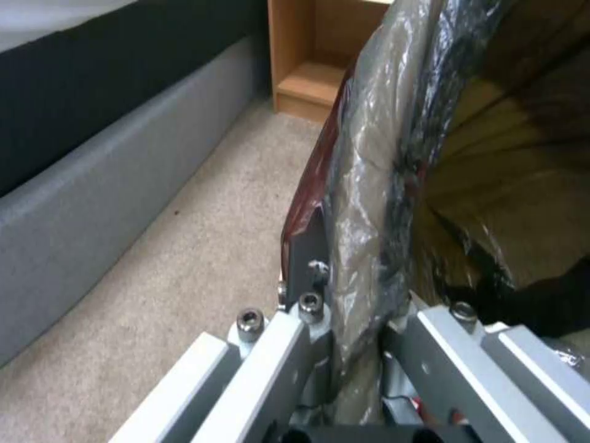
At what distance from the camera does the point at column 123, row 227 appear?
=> ~23.9in
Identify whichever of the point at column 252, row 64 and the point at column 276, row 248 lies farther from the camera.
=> the point at column 252, row 64
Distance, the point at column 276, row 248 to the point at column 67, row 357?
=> ~15.3in
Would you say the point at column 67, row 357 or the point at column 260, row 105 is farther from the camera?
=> the point at column 260, row 105
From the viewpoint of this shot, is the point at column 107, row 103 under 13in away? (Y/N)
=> N
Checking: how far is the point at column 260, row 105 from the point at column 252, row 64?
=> ~4.2in
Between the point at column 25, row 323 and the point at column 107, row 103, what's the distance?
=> ~12.1in
